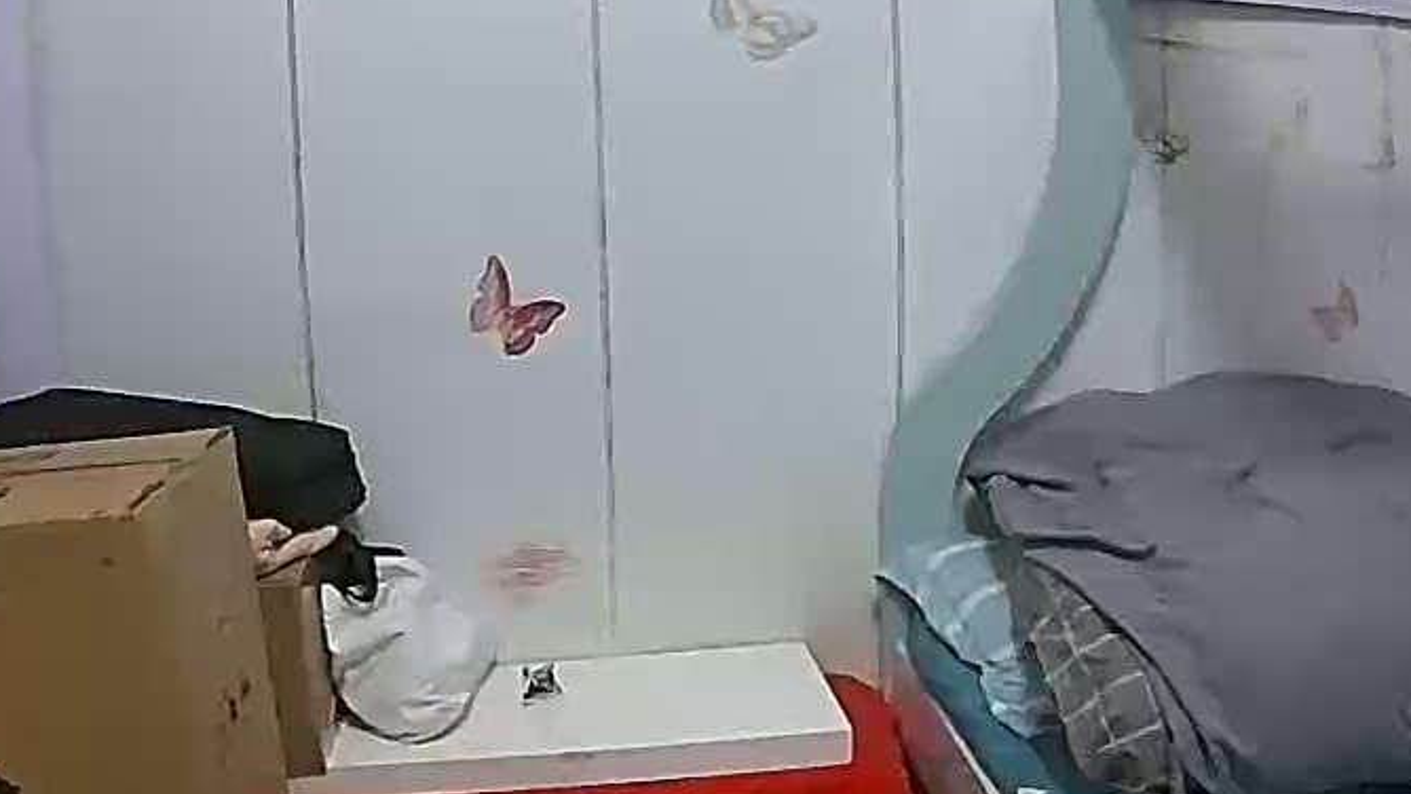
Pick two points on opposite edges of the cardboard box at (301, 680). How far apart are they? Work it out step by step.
Real size: about 25.1 cm
Edges: (285, 570), (315, 773)
Size in the image = sqrt((315 - 285)^2 + (773 - 570)^2) = 205 px
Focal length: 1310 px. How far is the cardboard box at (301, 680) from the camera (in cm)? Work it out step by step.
Distance from the camera = focal length * real size / size in the image = 1310 * 25.1 / 205 = 160.4 cm
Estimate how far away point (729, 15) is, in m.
1.606
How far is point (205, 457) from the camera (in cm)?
127.3
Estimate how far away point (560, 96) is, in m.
1.639
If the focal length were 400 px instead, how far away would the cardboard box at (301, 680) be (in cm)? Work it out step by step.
Distance from the camera = focal length * real size / size in the image = 400 * 25.1 / 205 = 49.0 cm
